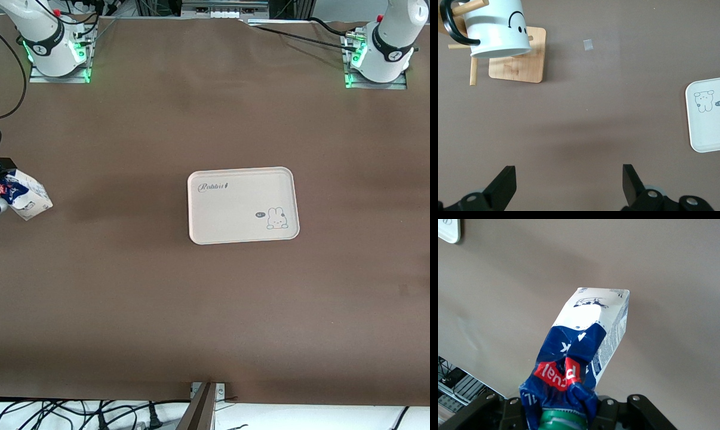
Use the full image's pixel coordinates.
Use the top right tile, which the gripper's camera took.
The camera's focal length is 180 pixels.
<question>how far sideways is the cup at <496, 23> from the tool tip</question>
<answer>Left by 11.0cm.</answer>
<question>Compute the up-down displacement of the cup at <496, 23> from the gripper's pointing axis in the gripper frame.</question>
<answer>Up by 16.3cm.</answer>
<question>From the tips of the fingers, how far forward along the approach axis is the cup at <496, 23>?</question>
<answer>10.5cm.</answer>
